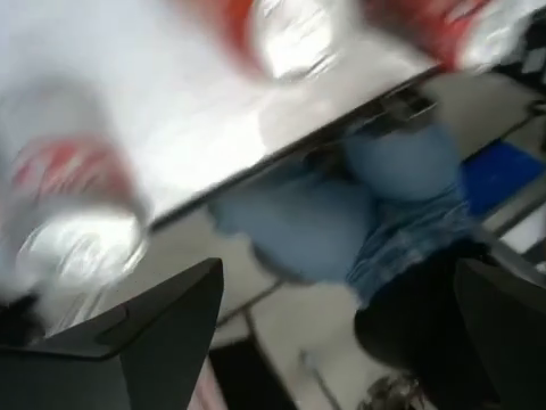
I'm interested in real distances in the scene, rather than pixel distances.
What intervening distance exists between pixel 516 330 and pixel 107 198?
0.554 feet

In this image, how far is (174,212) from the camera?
357 mm

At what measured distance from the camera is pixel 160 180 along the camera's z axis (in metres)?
0.330

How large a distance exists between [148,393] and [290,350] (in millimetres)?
2000

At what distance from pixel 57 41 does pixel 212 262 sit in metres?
0.207

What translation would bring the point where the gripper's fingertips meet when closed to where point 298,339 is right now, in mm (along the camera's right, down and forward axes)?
(116, 680, 1793)

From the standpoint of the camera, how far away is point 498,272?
0.088 metres

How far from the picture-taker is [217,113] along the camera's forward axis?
318 millimetres

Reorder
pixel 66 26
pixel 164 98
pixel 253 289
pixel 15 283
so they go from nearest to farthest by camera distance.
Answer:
pixel 66 26 → pixel 164 98 → pixel 15 283 → pixel 253 289

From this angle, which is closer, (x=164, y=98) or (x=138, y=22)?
(x=138, y=22)

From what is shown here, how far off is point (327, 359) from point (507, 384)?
2262 mm

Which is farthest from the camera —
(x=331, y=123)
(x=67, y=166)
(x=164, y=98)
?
(x=331, y=123)

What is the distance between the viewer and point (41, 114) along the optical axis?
0.221 meters

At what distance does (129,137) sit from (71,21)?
0.086 meters

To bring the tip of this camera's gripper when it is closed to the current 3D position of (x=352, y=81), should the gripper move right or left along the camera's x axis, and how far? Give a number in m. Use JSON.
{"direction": "right", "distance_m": 0.061}

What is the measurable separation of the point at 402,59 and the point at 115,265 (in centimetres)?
34.5

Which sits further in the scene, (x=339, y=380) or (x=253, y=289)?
(x=339, y=380)

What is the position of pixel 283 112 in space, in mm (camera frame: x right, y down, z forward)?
(11, -88, 352)

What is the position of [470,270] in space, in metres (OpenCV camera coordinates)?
(0.053, 0.017, 0.094)

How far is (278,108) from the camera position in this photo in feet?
1.133

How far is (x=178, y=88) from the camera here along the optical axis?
0.943 feet

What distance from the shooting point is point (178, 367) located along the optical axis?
0.260 ft

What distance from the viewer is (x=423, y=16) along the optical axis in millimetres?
245

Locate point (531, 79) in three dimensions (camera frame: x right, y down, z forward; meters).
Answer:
(0.495, -0.241, 0.662)

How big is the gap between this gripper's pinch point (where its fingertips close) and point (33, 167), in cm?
16.1

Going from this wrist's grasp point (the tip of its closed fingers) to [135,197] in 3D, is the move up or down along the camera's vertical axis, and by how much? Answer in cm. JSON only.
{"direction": "up", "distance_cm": 2.4}

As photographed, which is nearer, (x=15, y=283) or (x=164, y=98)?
(x=164, y=98)
